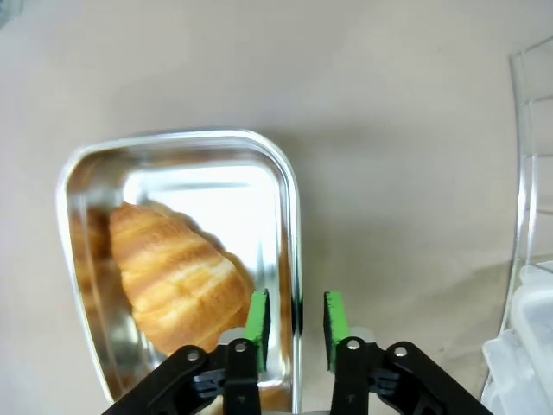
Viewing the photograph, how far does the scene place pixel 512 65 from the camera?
0.158 metres

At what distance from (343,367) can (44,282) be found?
0.834 ft

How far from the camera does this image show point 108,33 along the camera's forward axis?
0.177 metres

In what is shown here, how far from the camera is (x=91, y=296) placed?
0.500 feet

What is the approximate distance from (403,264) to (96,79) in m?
0.246

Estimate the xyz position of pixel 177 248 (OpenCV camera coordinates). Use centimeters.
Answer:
(-5.5, 1.8, 16.6)

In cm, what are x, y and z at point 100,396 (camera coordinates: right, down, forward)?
(-16.7, 17.1, 22.8)

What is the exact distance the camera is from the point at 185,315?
0.158 meters

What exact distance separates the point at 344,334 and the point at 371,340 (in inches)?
0.44

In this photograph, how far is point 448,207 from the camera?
0.586ft

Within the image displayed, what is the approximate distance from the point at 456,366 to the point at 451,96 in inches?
7.72

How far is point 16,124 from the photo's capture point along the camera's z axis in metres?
0.194

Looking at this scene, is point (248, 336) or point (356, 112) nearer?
point (248, 336)

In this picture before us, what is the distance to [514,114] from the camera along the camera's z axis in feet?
0.537

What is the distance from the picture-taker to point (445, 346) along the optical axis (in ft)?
0.633

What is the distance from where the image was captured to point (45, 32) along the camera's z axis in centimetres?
17.9

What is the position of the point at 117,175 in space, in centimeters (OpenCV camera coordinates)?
(-9.9, -2.5, 17.6)

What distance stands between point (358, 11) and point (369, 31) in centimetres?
1.6

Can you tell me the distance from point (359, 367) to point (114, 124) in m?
0.201

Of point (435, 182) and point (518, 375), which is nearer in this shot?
point (518, 375)
